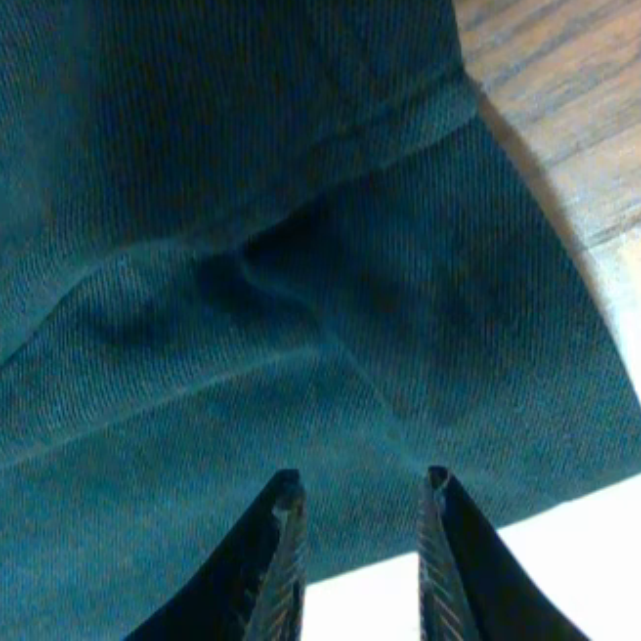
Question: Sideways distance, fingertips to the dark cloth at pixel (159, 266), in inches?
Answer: left: 1.5

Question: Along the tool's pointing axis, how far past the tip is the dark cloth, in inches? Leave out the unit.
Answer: 1.3

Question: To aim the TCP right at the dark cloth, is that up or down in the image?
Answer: up

